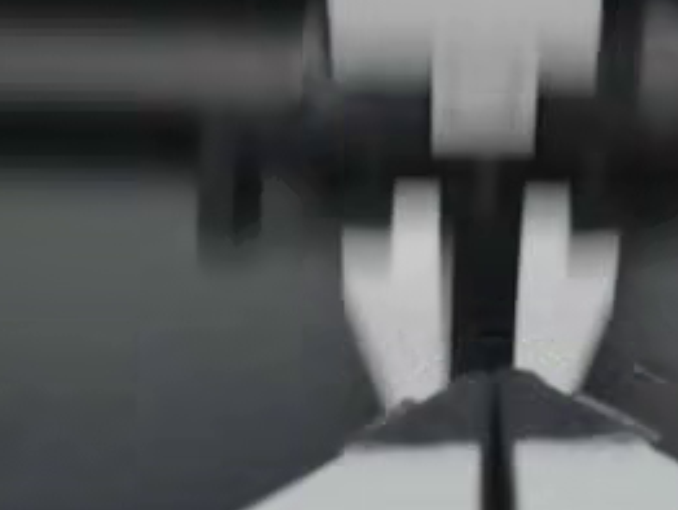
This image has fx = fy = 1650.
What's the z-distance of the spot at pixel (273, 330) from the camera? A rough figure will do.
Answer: ~628 millimetres
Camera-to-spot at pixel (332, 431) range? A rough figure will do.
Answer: ~577 millimetres
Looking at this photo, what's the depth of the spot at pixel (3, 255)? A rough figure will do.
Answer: ~678 millimetres
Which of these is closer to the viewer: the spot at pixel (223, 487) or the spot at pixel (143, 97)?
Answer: The spot at pixel (223, 487)
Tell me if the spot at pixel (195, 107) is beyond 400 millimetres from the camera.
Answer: Yes
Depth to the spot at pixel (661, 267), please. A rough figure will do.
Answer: ~653 millimetres
